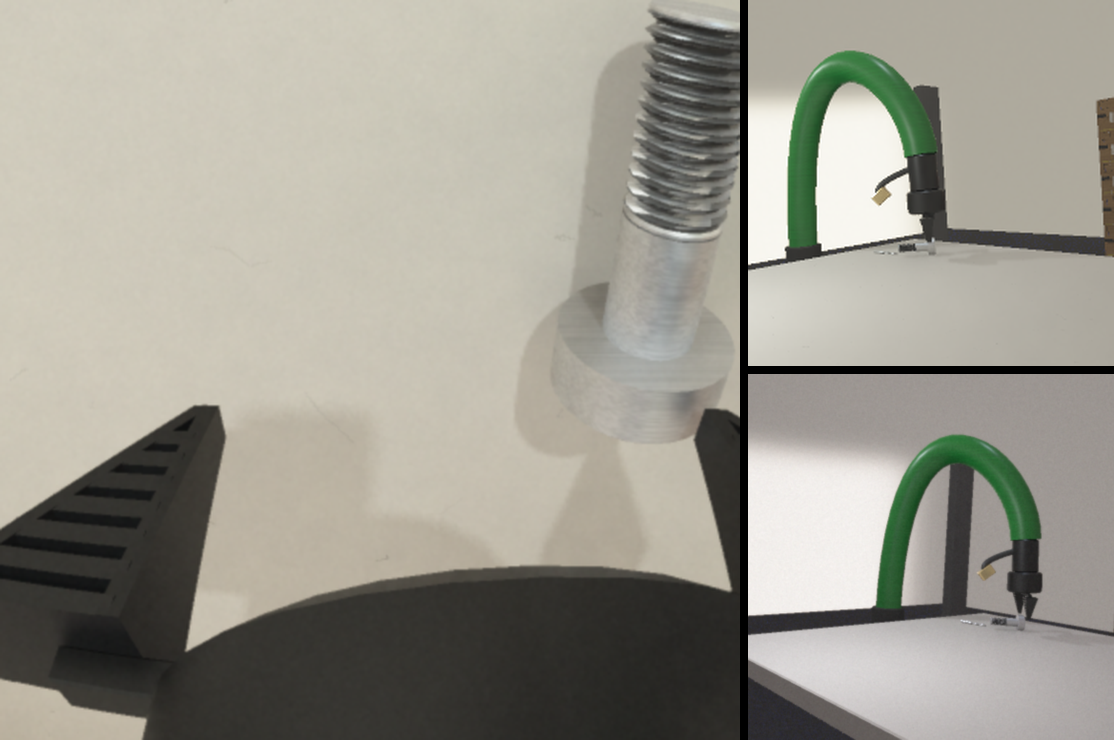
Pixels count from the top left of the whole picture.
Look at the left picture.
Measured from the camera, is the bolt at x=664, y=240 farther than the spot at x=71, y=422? No.
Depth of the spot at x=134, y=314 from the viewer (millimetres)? 158
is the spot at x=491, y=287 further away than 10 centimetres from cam Yes.
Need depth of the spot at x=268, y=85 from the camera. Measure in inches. 5
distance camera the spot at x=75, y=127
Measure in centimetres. 13
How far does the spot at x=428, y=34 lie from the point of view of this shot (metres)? 0.11
